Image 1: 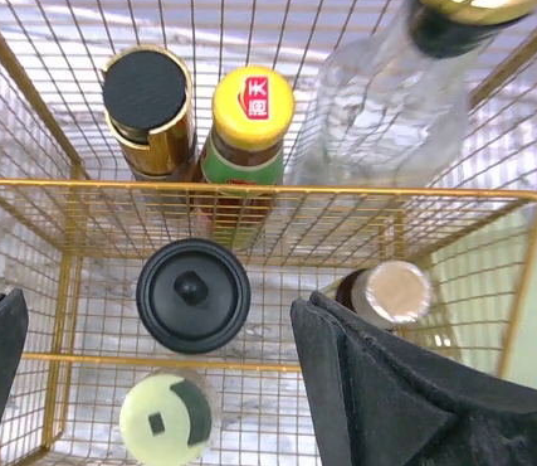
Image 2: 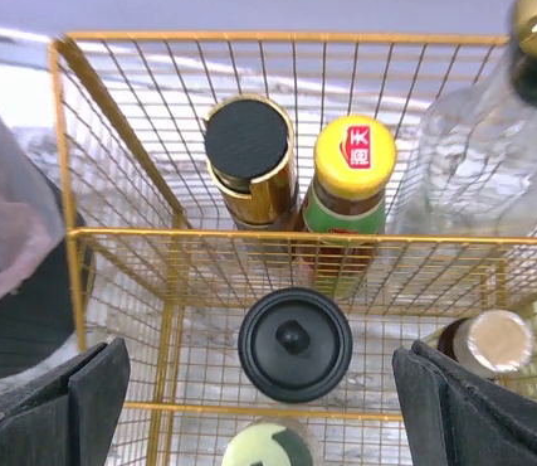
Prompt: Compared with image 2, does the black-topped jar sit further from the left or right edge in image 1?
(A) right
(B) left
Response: A

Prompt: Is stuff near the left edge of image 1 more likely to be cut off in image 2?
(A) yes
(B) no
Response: B

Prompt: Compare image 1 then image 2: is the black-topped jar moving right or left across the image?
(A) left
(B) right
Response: B

